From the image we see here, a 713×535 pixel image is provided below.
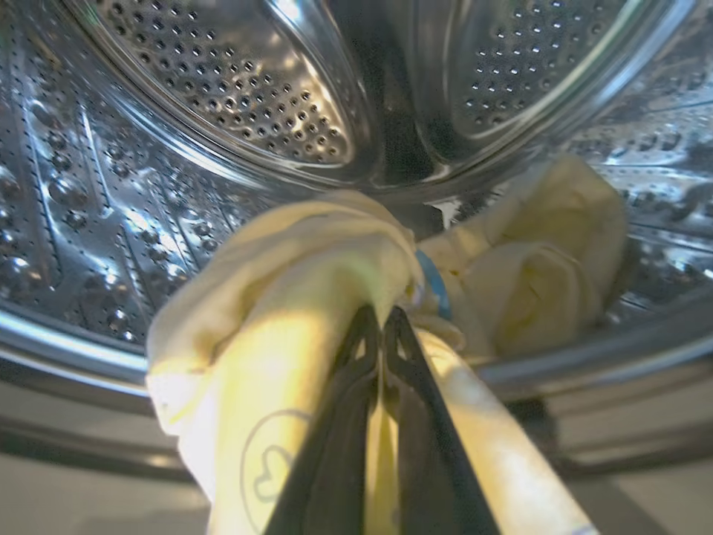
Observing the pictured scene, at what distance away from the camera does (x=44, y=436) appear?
12.8cm

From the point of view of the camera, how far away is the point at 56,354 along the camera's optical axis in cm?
14.2

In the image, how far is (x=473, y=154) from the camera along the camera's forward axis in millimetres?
341

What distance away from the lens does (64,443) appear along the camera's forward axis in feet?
0.425

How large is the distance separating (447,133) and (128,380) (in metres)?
0.308

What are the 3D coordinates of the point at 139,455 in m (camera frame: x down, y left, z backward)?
(0.069, 0.079, -0.137)

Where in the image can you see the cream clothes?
(278, 298)

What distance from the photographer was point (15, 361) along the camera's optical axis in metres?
0.132

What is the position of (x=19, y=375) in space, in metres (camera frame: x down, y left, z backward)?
(0.038, 0.119, -0.132)

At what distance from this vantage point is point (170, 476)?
13.5 centimetres

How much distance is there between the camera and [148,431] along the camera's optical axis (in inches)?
5.63

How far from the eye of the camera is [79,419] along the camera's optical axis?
13.6cm
